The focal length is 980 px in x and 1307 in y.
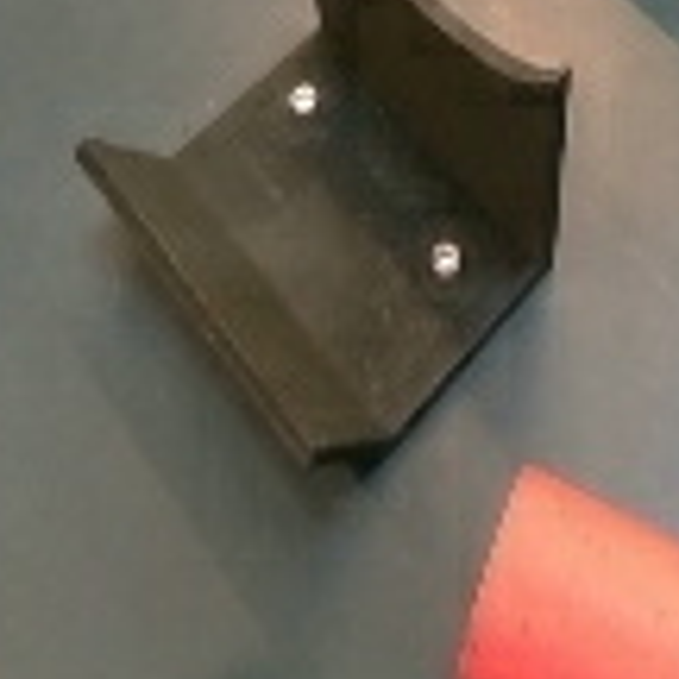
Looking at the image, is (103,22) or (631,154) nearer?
(631,154)

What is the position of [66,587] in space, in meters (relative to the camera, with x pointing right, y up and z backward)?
(-0.081, -0.056, -0.314)

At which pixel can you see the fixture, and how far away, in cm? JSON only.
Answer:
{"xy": [342, 223], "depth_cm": 34.7}

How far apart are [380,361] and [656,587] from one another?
0.109 m

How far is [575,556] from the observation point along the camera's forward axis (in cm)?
25.8

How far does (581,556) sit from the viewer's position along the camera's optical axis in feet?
0.847

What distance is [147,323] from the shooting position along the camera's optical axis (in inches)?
13.73

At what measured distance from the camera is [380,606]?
29.9cm

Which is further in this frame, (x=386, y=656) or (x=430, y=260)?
(x=430, y=260)

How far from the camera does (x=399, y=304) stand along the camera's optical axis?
1.086ft

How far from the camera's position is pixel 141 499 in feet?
1.059

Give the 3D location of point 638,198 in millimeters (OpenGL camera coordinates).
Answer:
(109, 39, -345)

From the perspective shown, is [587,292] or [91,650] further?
[587,292]

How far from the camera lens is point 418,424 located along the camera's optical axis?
0.320m

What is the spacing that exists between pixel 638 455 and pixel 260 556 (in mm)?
120

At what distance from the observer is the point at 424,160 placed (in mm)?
354

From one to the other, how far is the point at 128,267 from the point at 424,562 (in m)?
0.134

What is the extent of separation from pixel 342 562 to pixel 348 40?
0.484 ft
